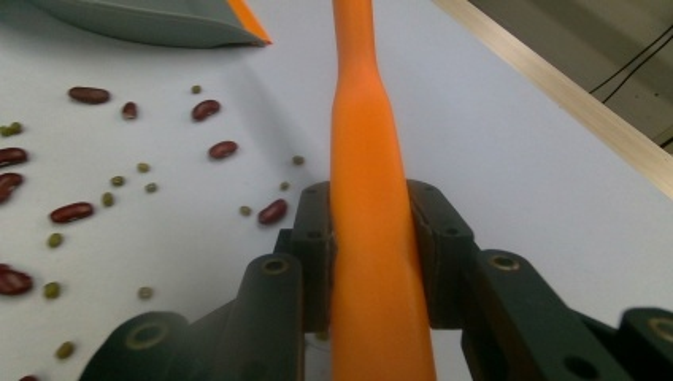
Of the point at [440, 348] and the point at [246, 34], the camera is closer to the point at [440, 348].
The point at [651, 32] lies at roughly 965 mm from the camera.
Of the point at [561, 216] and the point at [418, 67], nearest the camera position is the point at [561, 216].
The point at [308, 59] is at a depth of 235 mm.
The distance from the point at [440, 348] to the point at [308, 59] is 191 mm.
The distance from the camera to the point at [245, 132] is 185 mm.
